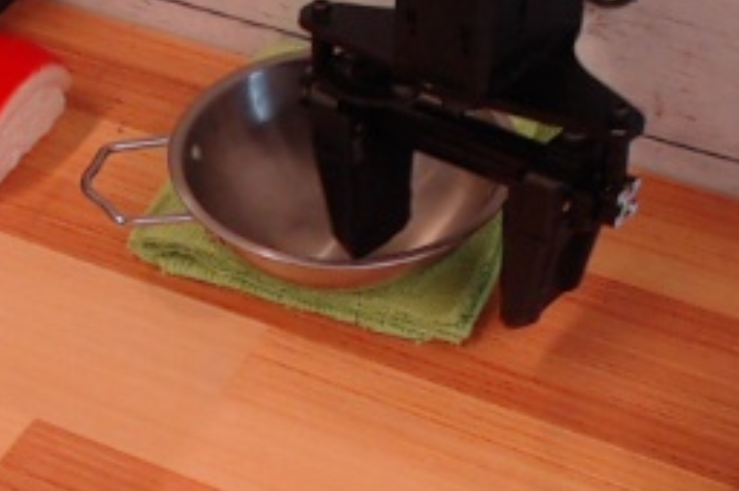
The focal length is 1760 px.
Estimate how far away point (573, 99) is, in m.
0.429
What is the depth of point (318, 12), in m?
0.466
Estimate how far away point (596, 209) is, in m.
0.435
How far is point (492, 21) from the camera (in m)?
0.422
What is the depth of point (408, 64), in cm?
44.3
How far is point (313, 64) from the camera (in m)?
0.479
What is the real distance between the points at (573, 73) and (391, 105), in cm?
5.1
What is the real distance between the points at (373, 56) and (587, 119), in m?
0.061
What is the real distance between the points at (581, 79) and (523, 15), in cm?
2.1
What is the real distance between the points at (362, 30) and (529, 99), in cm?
5.4
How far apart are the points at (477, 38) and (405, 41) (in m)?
0.023
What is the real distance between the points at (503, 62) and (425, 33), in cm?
2.1
